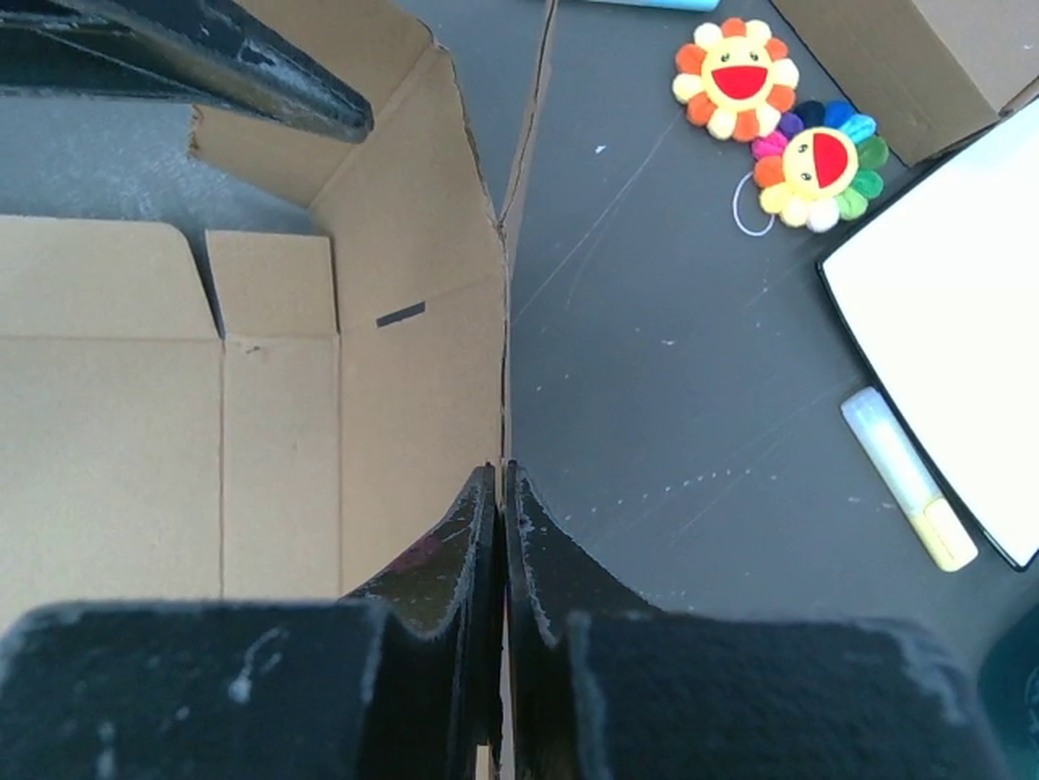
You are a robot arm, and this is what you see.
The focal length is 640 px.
Would a gripper starting at the right edge of the image have less or more risk of hitting the orange flower toy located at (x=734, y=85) than one at the left edge? Answer: more
Which way does the orange flower toy travel if it's shoved outward, away from the photo's middle, right or left? Answer: right
For someone facing the lens head-on, which arm, right or left, would have to reach across their body to touch the paper box located at (x=257, y=447)? Answer: left
